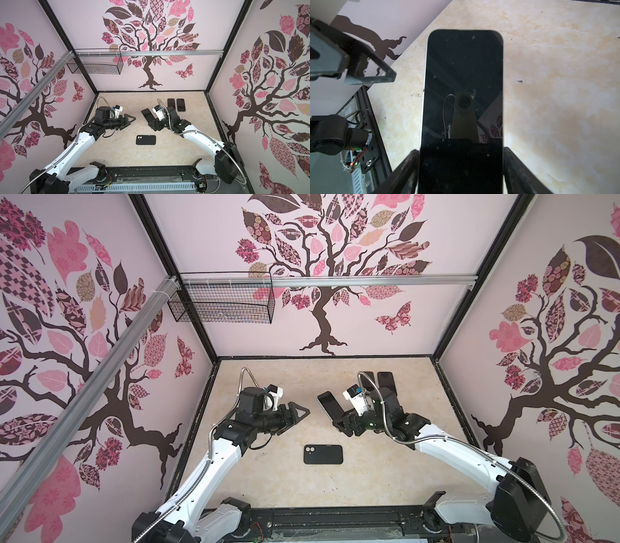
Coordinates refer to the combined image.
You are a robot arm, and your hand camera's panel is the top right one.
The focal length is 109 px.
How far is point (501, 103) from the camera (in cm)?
8.8
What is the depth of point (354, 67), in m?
0.169
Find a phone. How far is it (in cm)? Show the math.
Pixel: (462, 84)
Edges: (422, 111), (502, 113)
Span in the image = √((502 − 422)² + (113 − 111)²) = 80 px
Real span ≈ 6.6 cm
Distance from the camera = focal length × real span / span in the image = 109 × 6.6 / 80 = 9.0 cm
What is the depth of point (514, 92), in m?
0.275
